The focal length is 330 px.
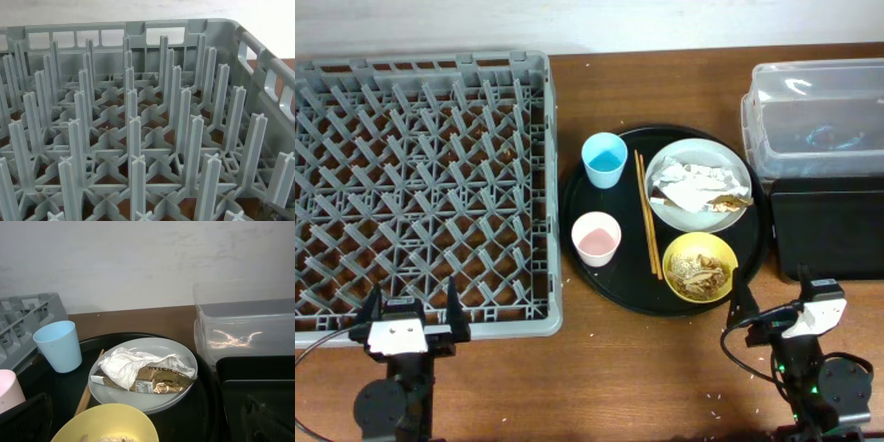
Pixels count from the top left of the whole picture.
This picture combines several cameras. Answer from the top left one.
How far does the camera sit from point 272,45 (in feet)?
2.094

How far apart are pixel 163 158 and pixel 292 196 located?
12.6 cm

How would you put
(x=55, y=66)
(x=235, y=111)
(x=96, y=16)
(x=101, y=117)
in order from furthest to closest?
1. (x=96, y=16)
2. (x=55, y=66)
3. (x=101, y=117)
4. (x=235, y=111)

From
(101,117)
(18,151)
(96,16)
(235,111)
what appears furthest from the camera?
(96,16)

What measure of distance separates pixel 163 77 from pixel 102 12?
0.590ft

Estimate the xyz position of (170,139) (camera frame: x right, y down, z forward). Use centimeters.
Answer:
(2.6, 3.5, 40.3)

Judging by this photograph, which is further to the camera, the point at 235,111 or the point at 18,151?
the point at 235,111

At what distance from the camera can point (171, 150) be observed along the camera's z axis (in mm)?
377

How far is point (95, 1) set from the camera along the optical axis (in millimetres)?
565

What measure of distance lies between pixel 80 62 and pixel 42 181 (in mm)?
243

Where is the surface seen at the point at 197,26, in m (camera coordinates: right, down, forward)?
(0.075, -0.129, 0.515)

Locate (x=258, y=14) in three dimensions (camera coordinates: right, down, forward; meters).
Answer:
(0.193, -0.170, 0.605)

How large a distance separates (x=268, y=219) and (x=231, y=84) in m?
0.412

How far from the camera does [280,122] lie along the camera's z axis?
1.234 feet

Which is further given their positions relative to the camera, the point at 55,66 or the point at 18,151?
the point at 55,66

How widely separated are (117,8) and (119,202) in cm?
38.1

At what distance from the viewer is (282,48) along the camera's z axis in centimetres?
64.3

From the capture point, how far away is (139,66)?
1.746 ft

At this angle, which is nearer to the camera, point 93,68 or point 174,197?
point 174,197

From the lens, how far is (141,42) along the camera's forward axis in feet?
1.695

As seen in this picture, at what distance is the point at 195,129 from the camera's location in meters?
0.304

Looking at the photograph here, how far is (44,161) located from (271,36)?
1.569 feet

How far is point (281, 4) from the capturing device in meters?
0.598
